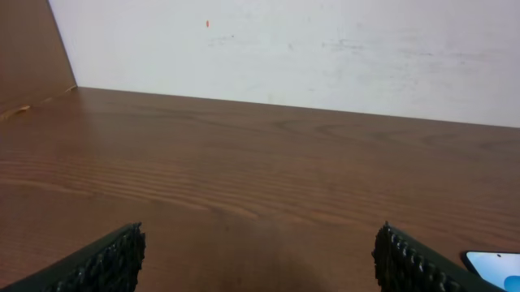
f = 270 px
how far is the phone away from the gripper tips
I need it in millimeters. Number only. 308
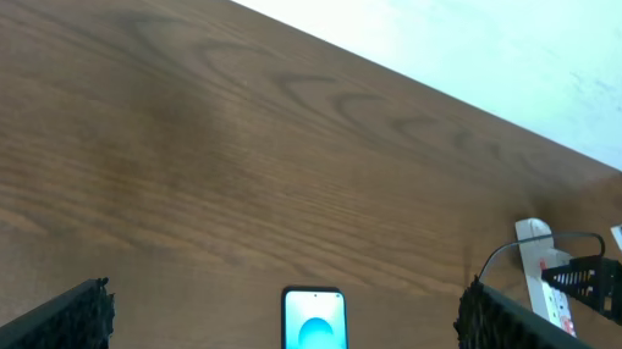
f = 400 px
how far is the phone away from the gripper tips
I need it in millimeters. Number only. 349
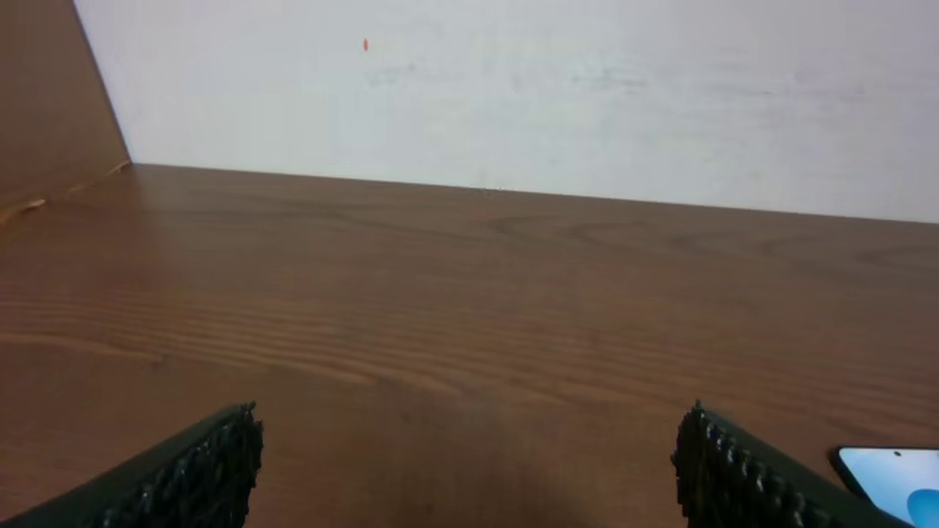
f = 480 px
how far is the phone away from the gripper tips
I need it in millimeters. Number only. 303
